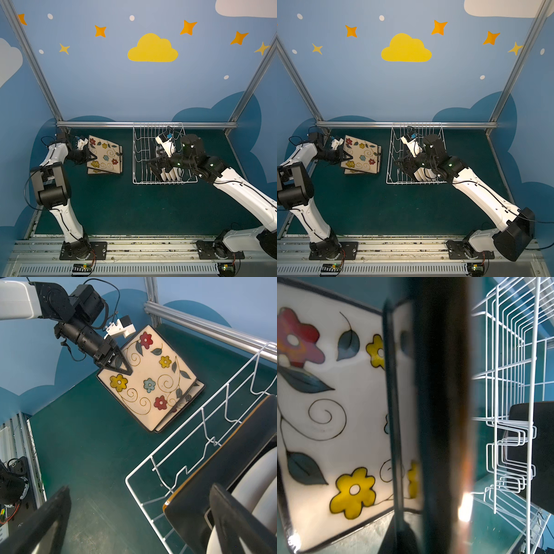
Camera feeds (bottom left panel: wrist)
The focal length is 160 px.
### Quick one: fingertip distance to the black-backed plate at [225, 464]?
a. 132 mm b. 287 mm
a.

